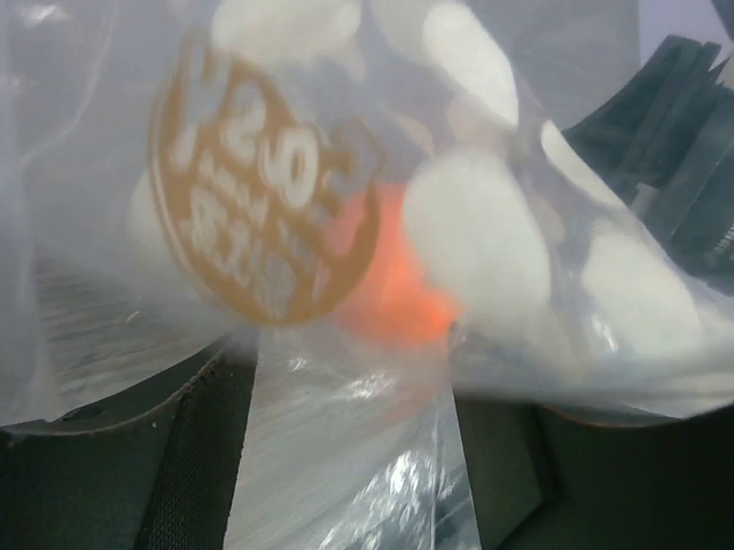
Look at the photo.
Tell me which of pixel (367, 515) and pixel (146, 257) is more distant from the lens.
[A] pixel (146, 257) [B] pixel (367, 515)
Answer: [B] pixel (367, 515)
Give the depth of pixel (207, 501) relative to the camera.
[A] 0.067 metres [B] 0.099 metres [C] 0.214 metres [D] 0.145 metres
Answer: [B] 0.099 metres
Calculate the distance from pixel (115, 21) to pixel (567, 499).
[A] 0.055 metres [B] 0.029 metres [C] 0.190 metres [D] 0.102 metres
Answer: [C] 0.190 metres
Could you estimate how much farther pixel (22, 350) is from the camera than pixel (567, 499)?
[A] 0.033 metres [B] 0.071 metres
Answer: [B] 0.071 metres
